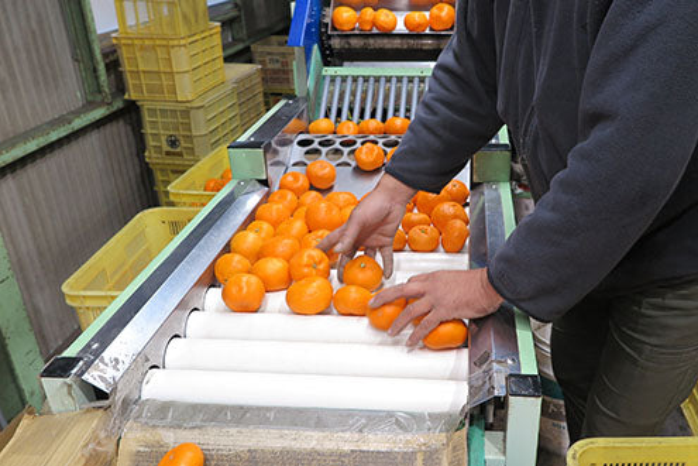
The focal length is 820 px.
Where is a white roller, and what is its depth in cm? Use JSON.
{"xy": [305, 390], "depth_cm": 119.9}
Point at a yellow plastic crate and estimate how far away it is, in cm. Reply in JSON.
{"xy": [123, 260], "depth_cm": 203.9}
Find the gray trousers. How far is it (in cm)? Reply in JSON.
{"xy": [639, 353], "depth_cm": 129.5}
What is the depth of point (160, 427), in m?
1.15
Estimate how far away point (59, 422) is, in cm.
113.2
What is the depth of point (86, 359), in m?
1.17
